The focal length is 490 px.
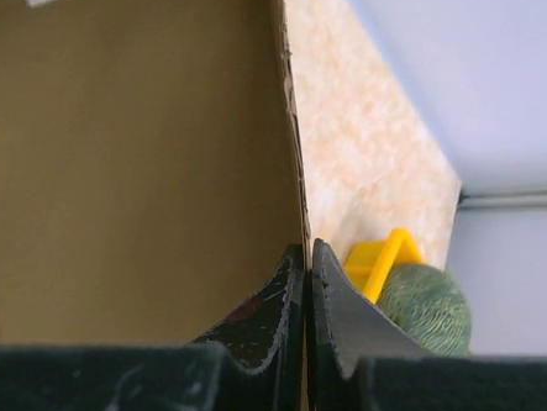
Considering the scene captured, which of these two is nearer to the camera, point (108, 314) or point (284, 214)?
point (284, 214)

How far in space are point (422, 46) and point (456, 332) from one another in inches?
13.83

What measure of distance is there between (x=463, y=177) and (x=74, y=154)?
0.694 metres

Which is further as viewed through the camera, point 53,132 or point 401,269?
point 401,269

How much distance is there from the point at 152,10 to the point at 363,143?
39.8 centimetres

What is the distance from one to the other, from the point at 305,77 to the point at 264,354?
444 millimetres

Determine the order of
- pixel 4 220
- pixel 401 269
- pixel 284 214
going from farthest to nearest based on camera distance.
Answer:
pixel 401 269 > pixel 4 220 > pixel 284 214

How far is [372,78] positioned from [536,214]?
1.238 feet

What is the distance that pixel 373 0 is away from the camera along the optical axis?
553mm

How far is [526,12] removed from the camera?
0.489 metres

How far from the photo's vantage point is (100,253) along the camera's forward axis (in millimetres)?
202

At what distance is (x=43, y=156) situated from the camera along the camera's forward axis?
0.212m

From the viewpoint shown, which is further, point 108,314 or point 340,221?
point 340,221

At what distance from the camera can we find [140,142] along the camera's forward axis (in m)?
0.194

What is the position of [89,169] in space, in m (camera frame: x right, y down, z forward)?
(-0.074, -0.015, 0.203)

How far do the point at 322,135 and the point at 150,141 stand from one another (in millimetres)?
330

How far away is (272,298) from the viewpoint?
0.099 metres

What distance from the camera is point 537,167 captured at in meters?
0.693

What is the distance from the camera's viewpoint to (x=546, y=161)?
67.5 cm

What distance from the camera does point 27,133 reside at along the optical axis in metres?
0.215

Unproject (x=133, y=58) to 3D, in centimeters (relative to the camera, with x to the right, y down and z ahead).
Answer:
(-5.5, -5.8, 19.4)

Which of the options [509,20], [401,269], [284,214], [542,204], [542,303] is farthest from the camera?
[542,204]

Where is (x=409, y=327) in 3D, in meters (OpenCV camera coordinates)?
(0.124, 0.111, 0.433)
